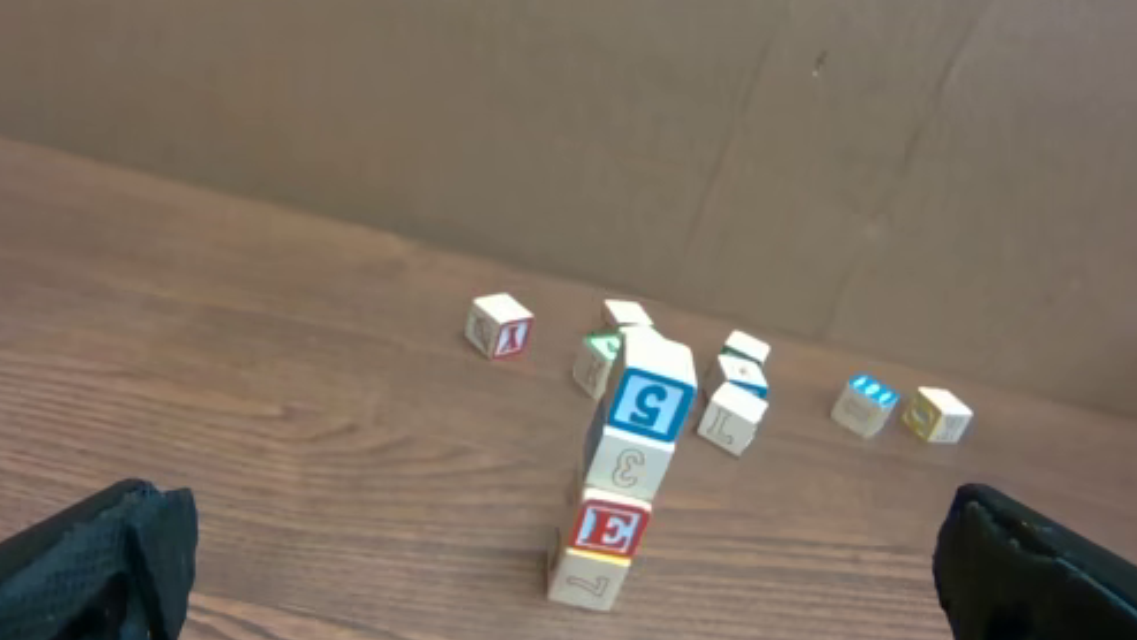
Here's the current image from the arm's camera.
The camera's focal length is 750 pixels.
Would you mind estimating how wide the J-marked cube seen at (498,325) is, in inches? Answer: Best guess: 1.6 in.
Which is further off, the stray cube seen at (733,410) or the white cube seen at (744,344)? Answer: Probably the white cube.
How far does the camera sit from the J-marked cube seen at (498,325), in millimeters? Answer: The depth is 484 mm.
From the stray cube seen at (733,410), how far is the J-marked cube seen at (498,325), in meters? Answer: It's about 0.157 m.
